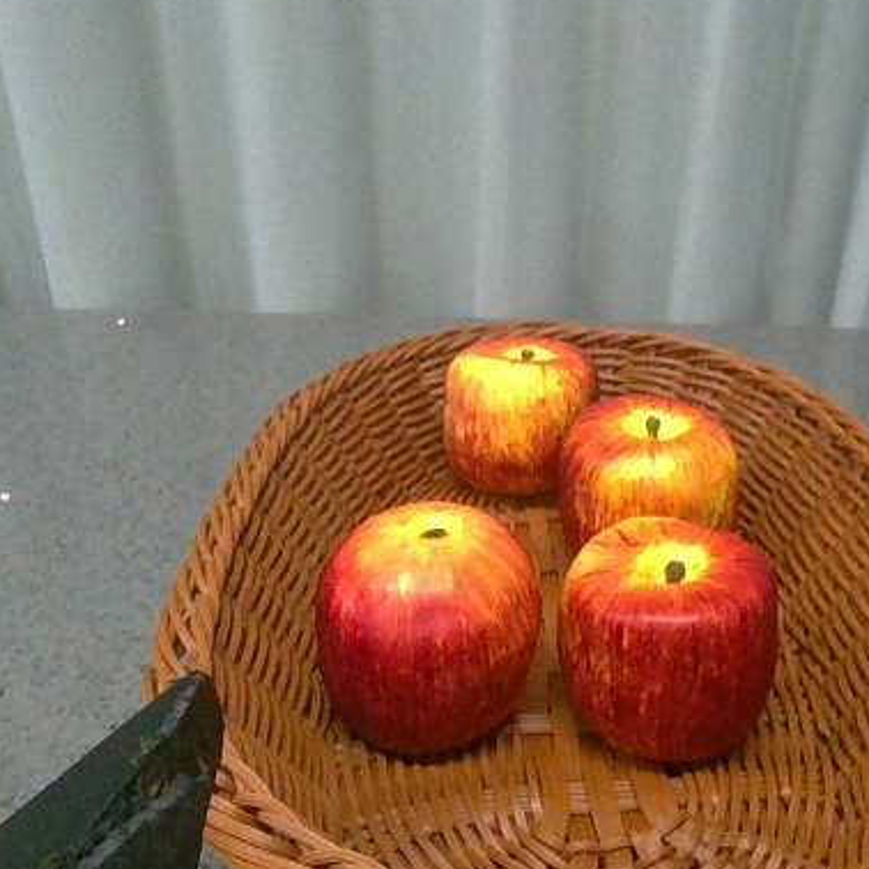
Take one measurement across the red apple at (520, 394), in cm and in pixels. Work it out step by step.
Physical span ≈ 7.1 cm
Edge pixels: (520, 336), (520, 495)
Span in pixels = 495 - 336 = 159 px
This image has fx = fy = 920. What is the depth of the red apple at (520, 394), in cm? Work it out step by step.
Depth = focal length × physical span / span in pixels = 920 × 7.1 / 159 = 41.1 cm
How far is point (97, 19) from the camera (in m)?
0.603
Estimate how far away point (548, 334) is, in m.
0.453
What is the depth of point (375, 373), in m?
0.421
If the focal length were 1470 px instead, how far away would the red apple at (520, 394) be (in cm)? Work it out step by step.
Depth = focal length × physical span / span in pixels = 1470 × 7.1 / 159 = 65.6 cm
